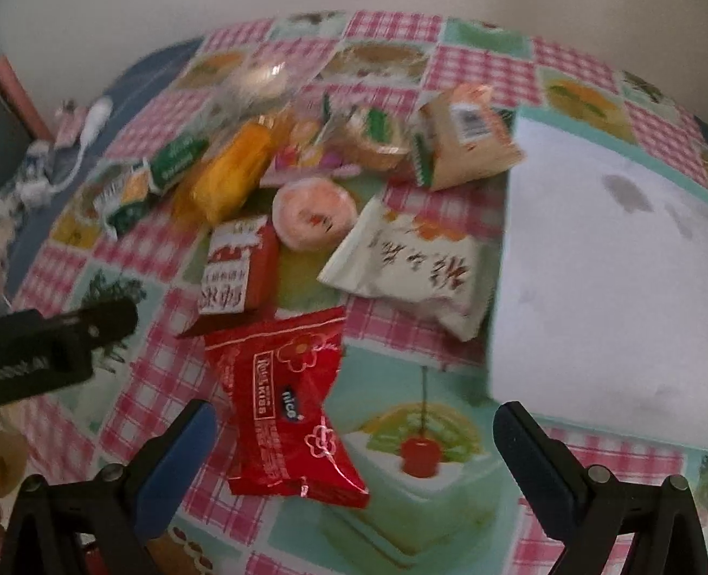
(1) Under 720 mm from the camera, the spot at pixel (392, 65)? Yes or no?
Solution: Yes
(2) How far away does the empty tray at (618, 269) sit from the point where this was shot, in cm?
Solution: 17.3 cm
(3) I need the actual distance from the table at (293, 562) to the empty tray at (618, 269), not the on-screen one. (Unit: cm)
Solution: 25.8 cm
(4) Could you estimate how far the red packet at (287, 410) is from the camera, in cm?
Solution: 11.5 cm
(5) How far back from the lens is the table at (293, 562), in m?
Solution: 0.117 m
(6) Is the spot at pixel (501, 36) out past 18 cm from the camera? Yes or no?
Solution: Yes
